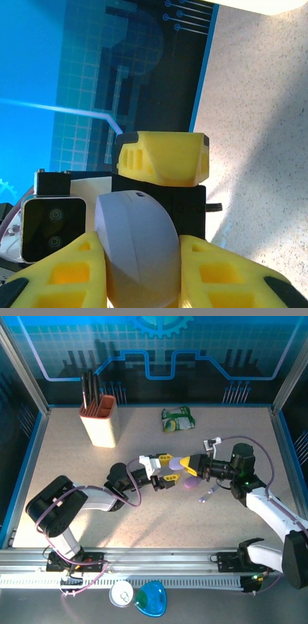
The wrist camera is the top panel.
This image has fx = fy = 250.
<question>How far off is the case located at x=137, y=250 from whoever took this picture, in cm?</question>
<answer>Somewhere near 7.6 cm.</answer>
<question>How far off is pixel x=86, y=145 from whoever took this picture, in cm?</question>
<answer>Somewhere near 75.4 cm.</answer>
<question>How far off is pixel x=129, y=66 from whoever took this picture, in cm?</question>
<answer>Somewhere near 73.4 cm.</answer>
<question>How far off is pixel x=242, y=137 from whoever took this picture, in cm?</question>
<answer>Somewhere near 48.9 cm.</answer>
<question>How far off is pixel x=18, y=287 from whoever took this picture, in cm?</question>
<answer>Somewhere near 5.7 cm.</answer>
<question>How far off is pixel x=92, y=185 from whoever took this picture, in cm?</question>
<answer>Somewhere near 19.0 cm.</answer>
